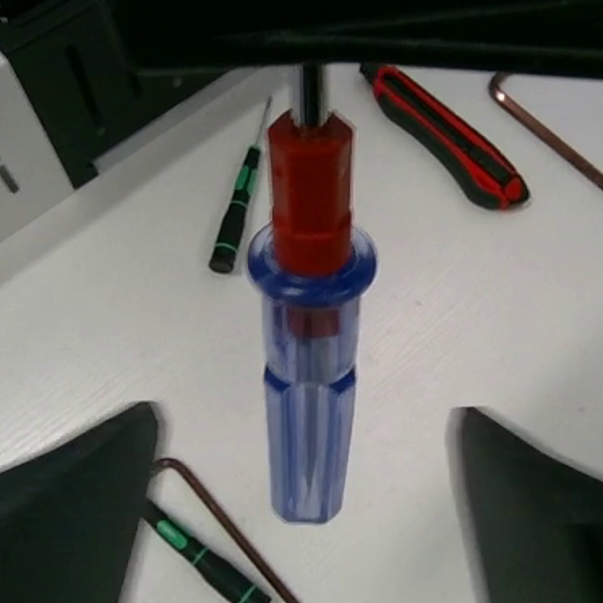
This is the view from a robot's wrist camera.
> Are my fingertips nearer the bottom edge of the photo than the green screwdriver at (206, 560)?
no
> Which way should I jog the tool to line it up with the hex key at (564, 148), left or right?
right
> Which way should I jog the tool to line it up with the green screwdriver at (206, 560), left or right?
left
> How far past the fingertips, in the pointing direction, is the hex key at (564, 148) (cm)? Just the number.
34.0
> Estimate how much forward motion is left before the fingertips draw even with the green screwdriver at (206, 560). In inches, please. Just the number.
2.0
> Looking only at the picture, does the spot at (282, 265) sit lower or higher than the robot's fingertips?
higher
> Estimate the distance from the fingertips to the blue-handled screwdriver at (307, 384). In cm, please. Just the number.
2.6
